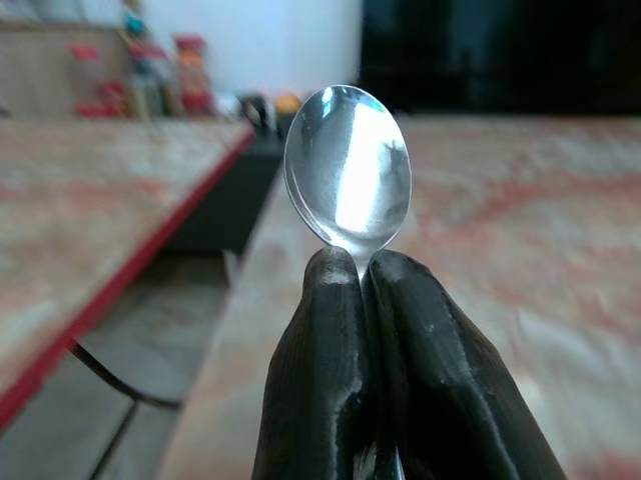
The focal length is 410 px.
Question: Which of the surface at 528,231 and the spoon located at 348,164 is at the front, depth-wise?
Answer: the spoon located at 348,164

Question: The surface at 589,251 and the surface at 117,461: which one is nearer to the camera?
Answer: the surface at 589,251

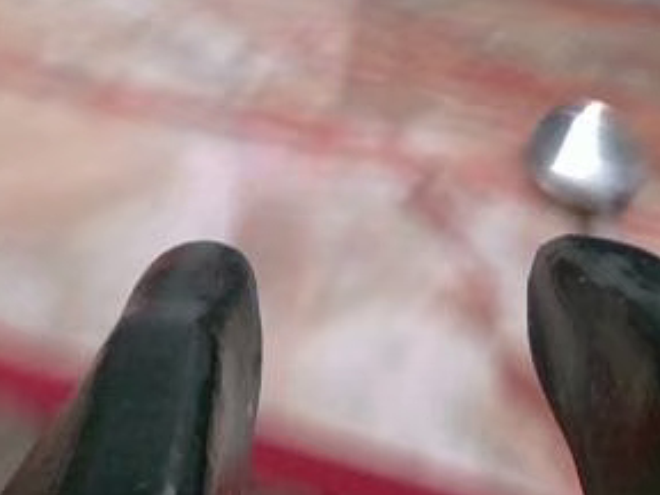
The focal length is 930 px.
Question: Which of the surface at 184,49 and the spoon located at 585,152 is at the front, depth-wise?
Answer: the spoon located at 585,152

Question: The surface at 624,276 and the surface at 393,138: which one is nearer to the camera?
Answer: the surface at 624,276

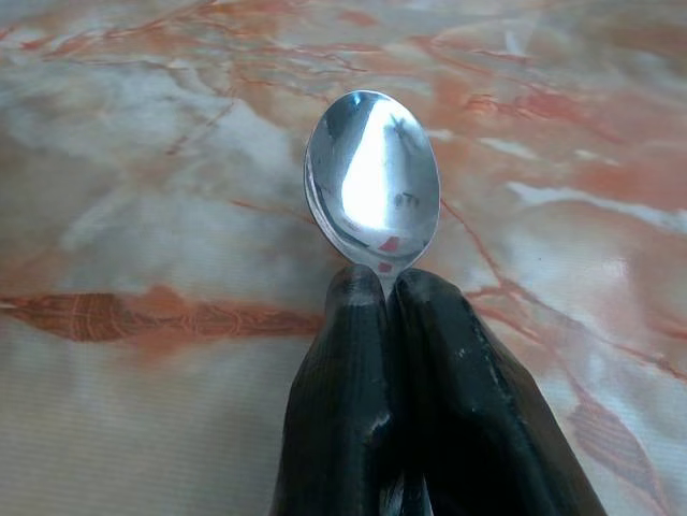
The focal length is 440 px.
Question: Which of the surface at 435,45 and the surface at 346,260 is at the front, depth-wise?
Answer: the surface at 346,260

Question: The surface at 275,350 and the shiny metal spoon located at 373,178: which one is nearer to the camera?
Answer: the surface at 275,350

